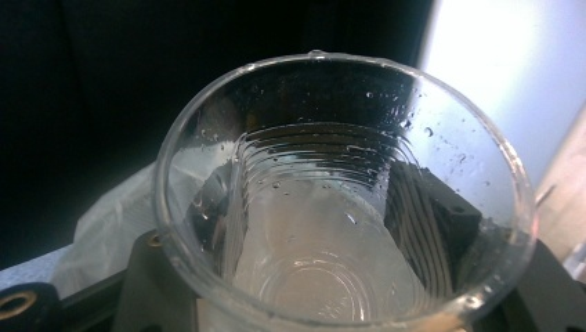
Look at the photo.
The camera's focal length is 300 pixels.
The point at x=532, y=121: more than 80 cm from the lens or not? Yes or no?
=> Yes
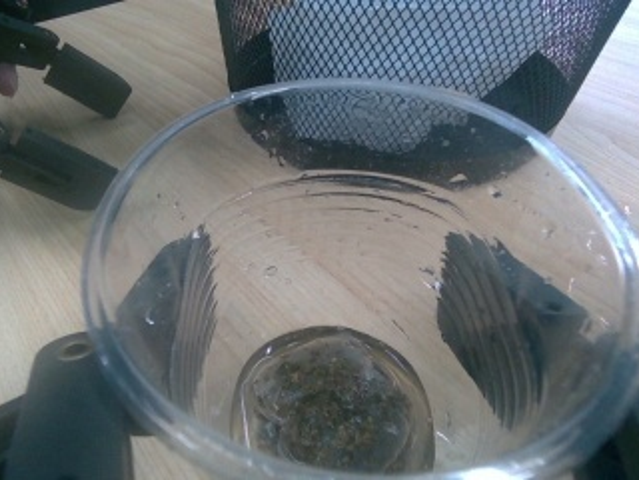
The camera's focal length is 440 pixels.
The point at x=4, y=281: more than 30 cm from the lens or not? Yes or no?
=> No
